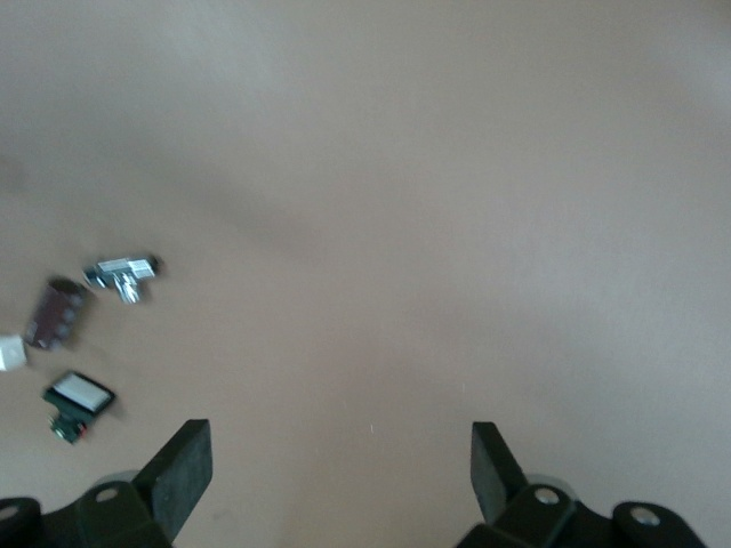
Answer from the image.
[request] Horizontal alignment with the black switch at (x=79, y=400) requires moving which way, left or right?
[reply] left
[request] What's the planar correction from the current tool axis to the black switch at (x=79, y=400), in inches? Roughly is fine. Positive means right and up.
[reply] -10, -3
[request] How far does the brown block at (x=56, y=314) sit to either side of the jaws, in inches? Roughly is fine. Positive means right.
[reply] -10
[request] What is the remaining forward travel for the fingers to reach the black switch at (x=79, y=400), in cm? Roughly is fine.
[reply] 23
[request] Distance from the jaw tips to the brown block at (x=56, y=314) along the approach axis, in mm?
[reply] 223
